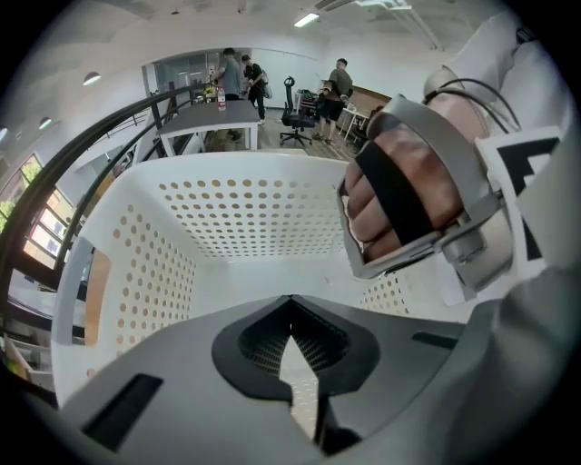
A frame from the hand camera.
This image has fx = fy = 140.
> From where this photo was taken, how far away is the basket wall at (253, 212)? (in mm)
158 mm
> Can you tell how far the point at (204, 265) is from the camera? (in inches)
9.6 in
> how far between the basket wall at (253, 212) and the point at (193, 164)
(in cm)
8.1 cm
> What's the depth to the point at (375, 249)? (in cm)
8.2 cm
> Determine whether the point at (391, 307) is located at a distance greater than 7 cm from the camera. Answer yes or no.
yes
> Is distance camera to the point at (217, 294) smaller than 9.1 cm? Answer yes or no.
no
